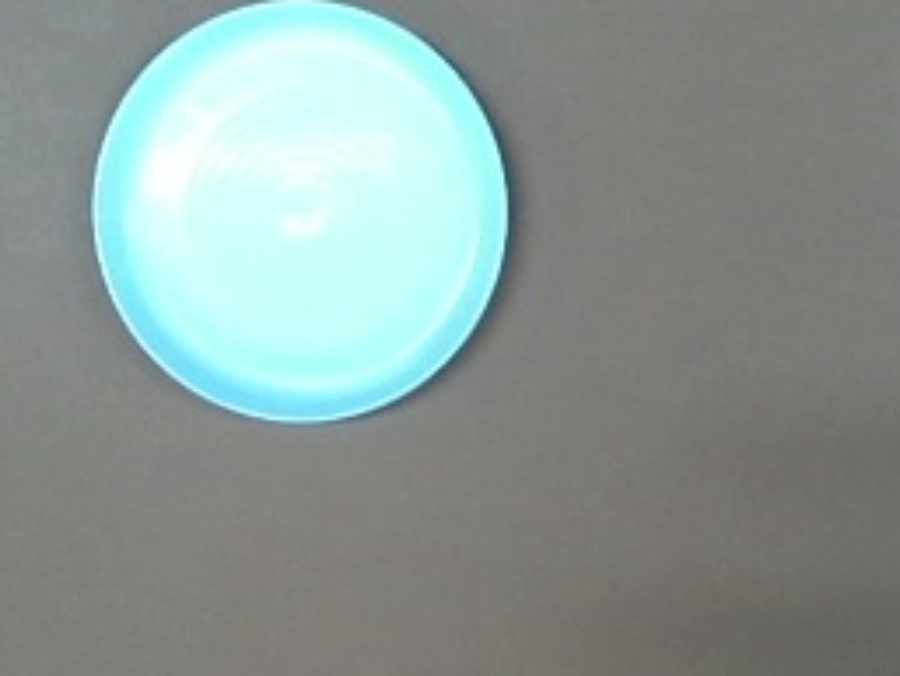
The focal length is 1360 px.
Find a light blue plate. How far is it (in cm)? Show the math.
Pixel: (299, 183)
Edges: (301, 1), (301, 422)
Apparent size = 422 - 1 = 421 px
Actual size ~ 18.5 cm
Depth = focal length * actual size / apparent size = 1360 * 18.5 / 421 = 59.8 cm
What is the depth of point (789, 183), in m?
0.604
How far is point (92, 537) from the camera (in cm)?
64.3
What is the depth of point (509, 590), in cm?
63.5
